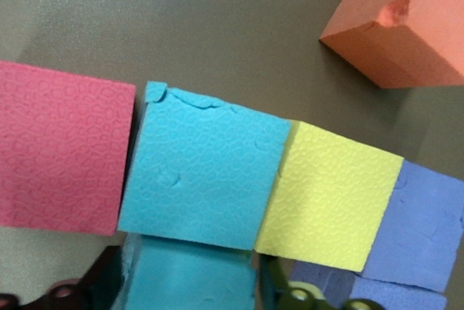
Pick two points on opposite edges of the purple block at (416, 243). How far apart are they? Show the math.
Physical span ≈ 6.0 cm
Endpoints: (402, 284), (442, 174)
Span in the image = sqrt((442 - 402)^2 + (284 - 174)^2) = 117 px
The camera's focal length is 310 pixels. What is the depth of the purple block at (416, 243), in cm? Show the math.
Depth = focal length * physical span / span in the image = 310 * 6.0 / 117 = 15.9 cm
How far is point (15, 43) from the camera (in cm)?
15.4
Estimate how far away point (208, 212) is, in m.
0.128
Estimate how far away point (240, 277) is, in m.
0.138
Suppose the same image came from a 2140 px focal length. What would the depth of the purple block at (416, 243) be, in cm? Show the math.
Depth = focal length * physical span / span in the image = 2140 * 6.0 / 117 = 109.7 cm
